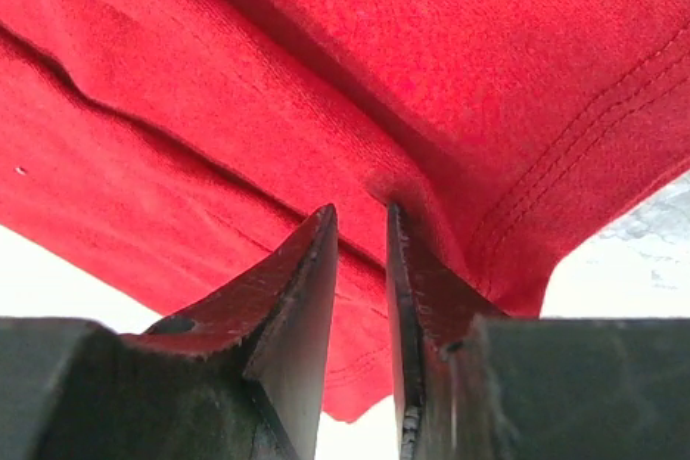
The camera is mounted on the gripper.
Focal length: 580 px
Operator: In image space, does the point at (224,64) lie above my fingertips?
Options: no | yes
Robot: yes
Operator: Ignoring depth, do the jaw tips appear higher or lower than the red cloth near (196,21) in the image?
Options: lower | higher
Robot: lower
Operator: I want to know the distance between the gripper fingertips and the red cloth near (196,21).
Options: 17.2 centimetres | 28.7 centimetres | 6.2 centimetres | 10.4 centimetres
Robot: 6.2 centimetres
